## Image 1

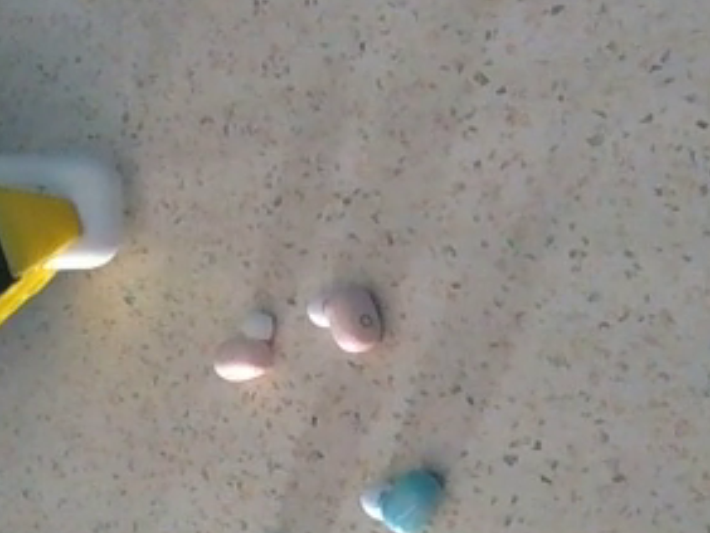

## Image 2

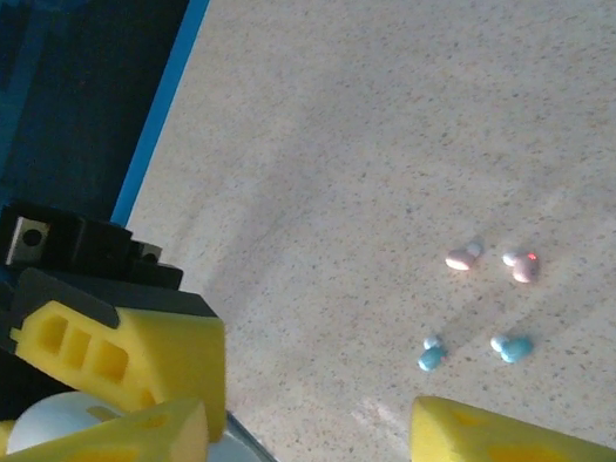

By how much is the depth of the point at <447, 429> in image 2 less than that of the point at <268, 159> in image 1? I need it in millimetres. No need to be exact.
278 mm

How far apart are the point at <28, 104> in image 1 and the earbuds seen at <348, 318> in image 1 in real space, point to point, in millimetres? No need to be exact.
201 mm

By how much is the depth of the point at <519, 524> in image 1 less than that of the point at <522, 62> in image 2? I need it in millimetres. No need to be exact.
81 mm

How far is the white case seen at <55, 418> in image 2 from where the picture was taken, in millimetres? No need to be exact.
104 mm

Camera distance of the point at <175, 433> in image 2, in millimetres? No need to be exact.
72 mm

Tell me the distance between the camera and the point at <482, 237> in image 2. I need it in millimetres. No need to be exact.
370 mm

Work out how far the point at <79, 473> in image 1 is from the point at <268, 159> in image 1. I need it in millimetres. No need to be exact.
165 mm

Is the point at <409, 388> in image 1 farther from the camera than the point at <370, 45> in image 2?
no

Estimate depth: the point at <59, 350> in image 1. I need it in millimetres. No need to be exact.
416 mm

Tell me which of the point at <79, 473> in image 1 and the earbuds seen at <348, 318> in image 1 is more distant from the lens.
the point at <79, 473> in image 1

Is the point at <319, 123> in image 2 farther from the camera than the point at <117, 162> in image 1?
yes

